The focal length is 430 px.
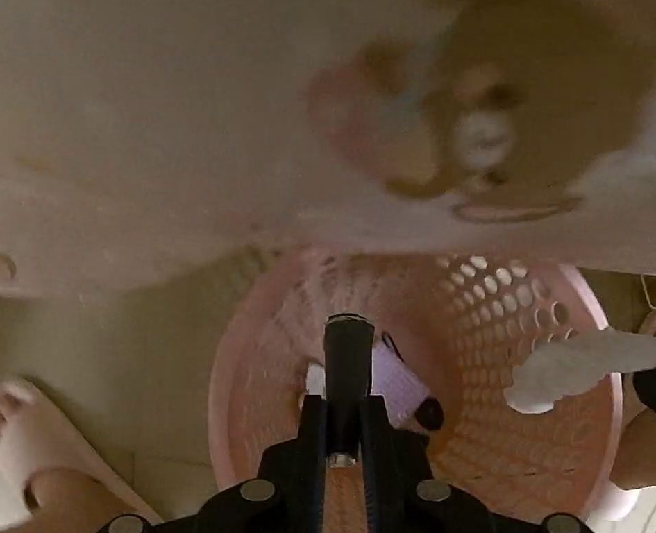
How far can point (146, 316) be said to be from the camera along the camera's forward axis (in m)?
0.419

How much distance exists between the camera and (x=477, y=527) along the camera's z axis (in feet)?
0.211

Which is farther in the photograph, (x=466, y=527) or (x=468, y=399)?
(x=468, y=399)

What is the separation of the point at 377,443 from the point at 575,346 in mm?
83

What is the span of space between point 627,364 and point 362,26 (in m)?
0.133

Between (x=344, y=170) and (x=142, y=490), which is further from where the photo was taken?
(x=142, y=490)

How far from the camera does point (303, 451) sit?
0.093 m

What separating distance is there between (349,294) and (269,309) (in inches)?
5.39

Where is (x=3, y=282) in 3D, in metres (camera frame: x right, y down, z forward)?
(-0.202, 0.005, 0.209)

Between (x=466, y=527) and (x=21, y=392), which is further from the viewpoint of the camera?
(x=21, y=392)

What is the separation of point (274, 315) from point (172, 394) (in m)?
0.232

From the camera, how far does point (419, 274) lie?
0.350m

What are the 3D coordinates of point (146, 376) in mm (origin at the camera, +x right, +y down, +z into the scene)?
(-190, 112, 405)

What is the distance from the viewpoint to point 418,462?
8.8cm

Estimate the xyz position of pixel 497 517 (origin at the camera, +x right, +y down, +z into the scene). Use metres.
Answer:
(0.034, 0.050, 0.070)

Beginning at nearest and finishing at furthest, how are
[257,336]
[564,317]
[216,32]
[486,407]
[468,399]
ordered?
[216,32], [257,336], [564,317], [486,407], [468,399]

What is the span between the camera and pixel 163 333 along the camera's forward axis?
416mm

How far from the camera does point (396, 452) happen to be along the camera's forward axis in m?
0.091

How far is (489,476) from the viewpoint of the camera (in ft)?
0.988

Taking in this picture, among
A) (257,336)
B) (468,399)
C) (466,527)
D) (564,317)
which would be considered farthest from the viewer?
(468,399)

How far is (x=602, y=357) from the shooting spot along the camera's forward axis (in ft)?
0.392

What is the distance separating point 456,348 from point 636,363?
293 millimetres

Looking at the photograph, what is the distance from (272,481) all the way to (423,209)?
7.2 centimetres
